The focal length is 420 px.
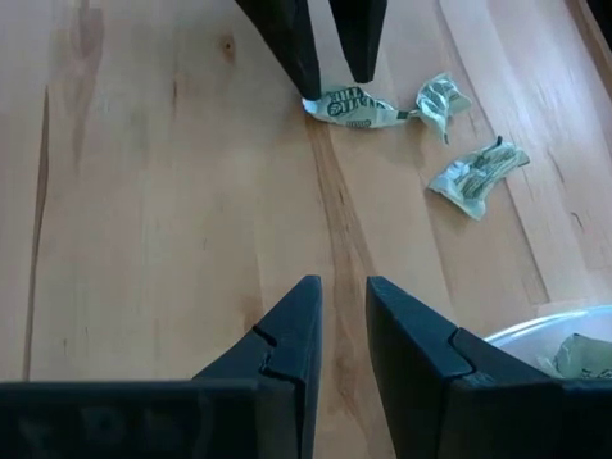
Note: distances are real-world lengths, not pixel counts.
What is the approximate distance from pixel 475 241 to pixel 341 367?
95 mm

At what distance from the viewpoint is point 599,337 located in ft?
0.67

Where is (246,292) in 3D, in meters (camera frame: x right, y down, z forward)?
(-0.024, 0.026, 0.175)

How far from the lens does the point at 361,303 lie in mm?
184

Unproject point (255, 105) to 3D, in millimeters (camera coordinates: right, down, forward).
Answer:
(-25, -62, 210)

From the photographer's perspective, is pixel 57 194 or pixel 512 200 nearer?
pixel 57 194

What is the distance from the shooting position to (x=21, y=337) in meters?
0.15

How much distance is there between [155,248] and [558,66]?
0.28m

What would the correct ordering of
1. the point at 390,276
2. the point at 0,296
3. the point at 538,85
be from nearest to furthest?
1. the point at 0,296
2. the point at 390,276
3. the point at 538,85

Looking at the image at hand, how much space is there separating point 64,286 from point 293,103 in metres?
0.13

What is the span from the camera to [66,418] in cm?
3.5

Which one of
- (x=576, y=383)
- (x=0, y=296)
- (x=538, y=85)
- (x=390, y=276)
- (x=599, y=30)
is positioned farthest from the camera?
(x=599, y=30)

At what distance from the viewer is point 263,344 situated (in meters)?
0.07

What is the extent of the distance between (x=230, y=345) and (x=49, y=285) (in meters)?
0.07

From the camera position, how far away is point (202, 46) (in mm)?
216

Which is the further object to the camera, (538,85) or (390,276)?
(538,85)

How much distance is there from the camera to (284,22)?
0.571 ft

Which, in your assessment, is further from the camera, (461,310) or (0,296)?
(461,310)

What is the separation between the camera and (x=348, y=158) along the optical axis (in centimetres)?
21.1

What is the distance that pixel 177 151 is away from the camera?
0.19m

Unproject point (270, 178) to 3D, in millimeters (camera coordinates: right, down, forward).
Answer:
(-17, -24, 197)

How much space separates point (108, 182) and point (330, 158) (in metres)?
0.10

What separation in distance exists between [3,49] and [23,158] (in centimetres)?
5.8
